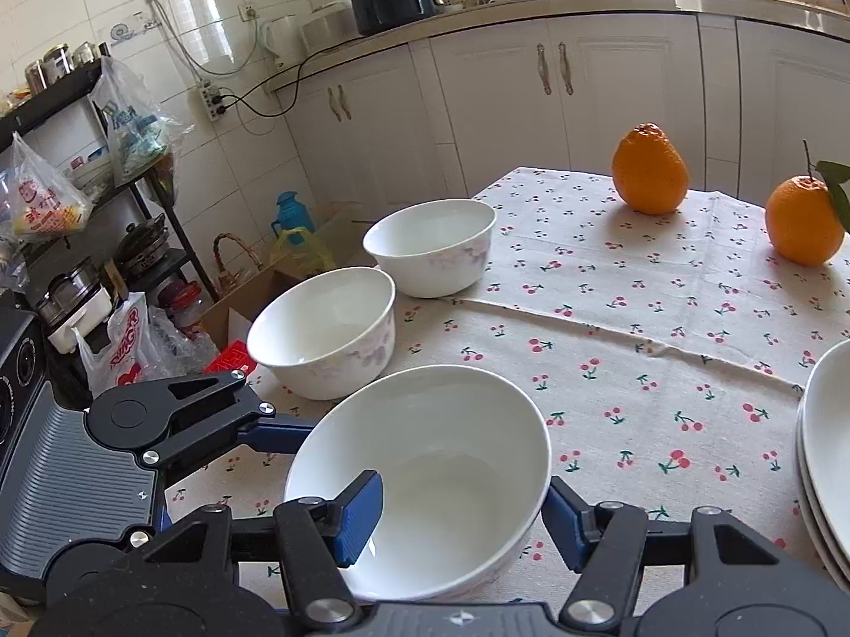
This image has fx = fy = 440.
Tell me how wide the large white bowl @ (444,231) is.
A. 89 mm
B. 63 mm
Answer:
A
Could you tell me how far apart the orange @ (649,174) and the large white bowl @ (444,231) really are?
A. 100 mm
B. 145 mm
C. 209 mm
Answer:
C
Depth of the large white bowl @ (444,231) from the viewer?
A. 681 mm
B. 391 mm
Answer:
B
